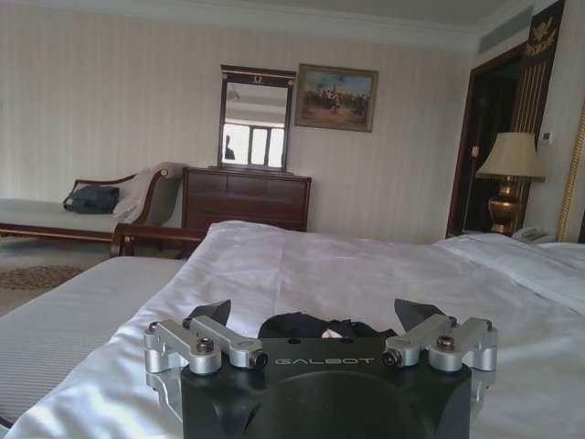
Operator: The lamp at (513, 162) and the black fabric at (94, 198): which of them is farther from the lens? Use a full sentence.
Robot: Given the lamp at (513, 162) and the black fabric at (94, 198), the farther one from the lens is the black fabric.
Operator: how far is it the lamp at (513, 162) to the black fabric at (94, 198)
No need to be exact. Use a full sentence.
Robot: The black fabric at (94, 198) lies at a distance from the lamp at (513, 162) of about 11 feet.
